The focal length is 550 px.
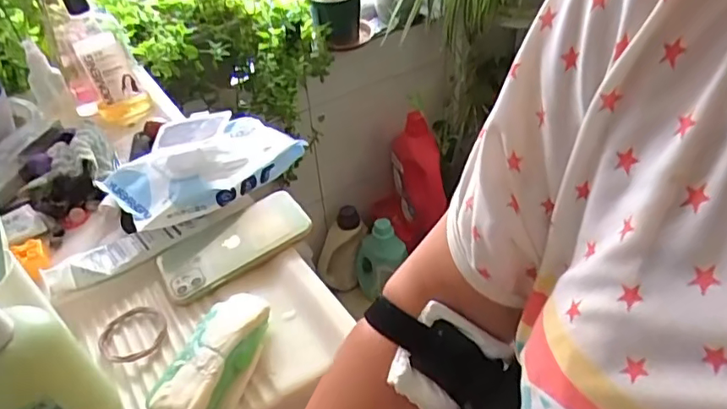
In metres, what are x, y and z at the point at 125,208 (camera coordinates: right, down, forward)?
(-0.246, 0.004, 0.567)

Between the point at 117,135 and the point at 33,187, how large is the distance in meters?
0.177

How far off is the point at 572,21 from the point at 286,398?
33.6 centimetres

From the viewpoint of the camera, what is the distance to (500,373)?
0.358 metres

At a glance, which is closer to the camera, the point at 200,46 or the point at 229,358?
the point at 229,358

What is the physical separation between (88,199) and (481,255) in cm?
50.7

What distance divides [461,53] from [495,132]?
4.483 feet

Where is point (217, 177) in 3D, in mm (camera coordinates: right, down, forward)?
(-159, -30, 600)

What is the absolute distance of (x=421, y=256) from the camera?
372 mm

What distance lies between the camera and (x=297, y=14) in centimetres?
131.5

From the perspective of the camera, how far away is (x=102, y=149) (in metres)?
0.690

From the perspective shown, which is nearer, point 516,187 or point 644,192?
point 644,192

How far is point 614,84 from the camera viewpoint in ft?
0.734

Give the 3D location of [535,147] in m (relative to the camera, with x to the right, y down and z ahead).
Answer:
(0.084, -0.028, 0.269)

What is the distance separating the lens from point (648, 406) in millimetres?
211

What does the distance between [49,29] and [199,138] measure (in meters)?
0.333

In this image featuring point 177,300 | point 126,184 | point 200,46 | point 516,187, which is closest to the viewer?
point 516,187

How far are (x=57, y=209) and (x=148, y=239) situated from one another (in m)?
0.140

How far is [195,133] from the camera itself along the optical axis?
2.054 feet

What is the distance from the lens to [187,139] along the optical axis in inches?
24.70

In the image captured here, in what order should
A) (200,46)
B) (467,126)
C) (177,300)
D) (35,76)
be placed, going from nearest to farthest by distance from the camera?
(177,300), (35,76), (200,46), (467,126)

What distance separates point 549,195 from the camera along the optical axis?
0.269 m

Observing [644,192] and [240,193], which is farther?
[240,193]
